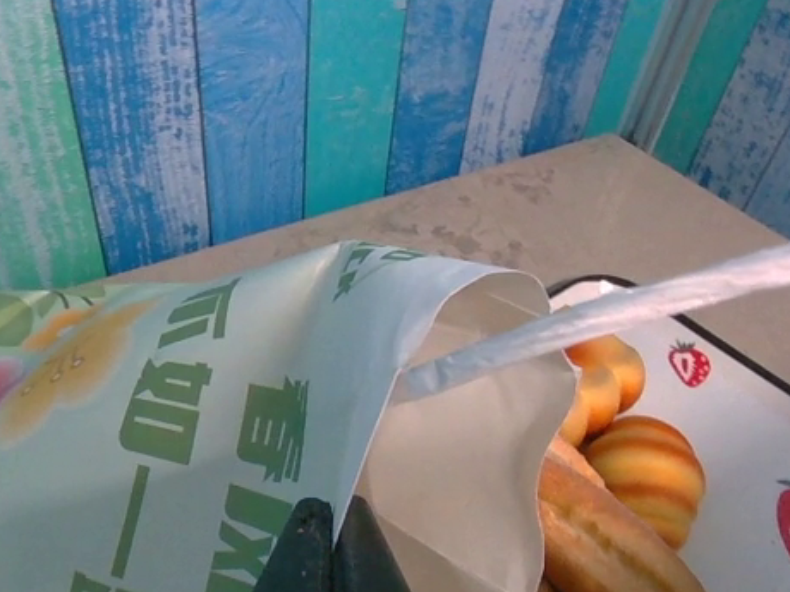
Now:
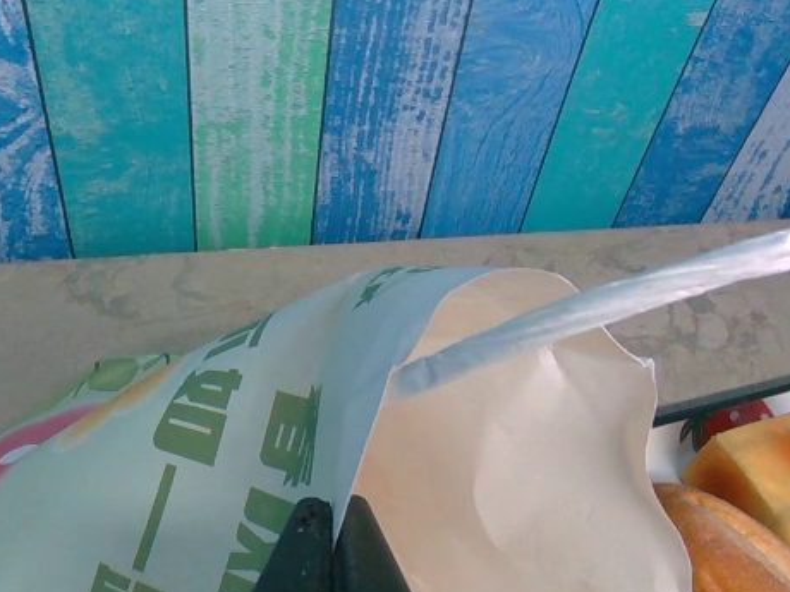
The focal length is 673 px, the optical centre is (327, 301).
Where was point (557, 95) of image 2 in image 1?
[299, 89]
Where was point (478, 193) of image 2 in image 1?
[254, 192]
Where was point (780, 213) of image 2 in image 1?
[520, 152]
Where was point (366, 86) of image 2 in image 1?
[117, 116]
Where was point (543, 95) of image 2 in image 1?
[287, 92]
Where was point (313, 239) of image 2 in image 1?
[108, 270]
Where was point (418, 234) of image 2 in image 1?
[209, 242]
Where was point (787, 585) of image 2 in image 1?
[555, 459]
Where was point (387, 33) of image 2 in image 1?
[123, 63]
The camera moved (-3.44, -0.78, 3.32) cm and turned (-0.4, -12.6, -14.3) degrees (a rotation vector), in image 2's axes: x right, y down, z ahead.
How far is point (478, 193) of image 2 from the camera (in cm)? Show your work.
Match in image 1: (254, 192)
Lens distortion: small
Without the rotation = (254, 192) rotated by (0.4, 12.6, 14.3) degrees = (431, 190)
Parallax in x = 431 - 478 = -47 px
Pixels from centre = 431 - 327 = 104 px
Depth = (focal length * move right - pixels from centre * move ahead) / parallax = (673 * (-3.44) - 104 * 3.32) / (-47) = (-2315.12 - 345.28) / (-47) = -2660.4 / (-47) = 56.6 cm
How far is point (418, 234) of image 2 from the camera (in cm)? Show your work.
Match in image 1: (209, 242)
Lens distortion: small
Without the rotation = (209, 242) rotated by (0.4, 12.6, 14.3) degrees = (375, 229)
Parallax in x = 375 - 418 = -43 px
Pixels from centre = 375 - 327 = 48 px
Depth = (focal length * move right - pixels from centre * move ahead) / parallax = (673 * (-3.44) - 48 * 3.32) / (-43) = (-2315.12 - 159.36) / (-43) = -2474.48 / (-43) = 57.5 cm
